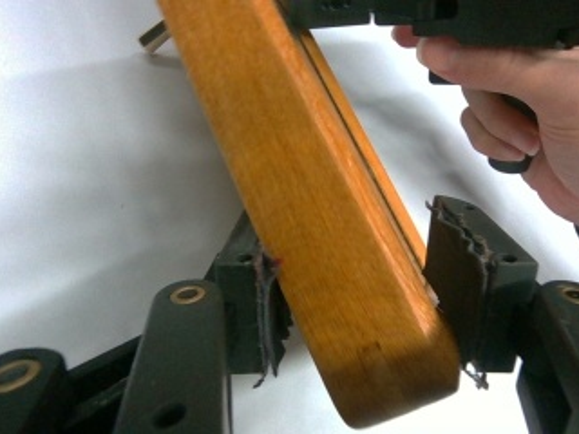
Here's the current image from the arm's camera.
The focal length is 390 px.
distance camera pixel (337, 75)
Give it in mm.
230 mm
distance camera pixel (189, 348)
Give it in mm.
58 mm
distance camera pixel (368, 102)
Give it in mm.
232 mm
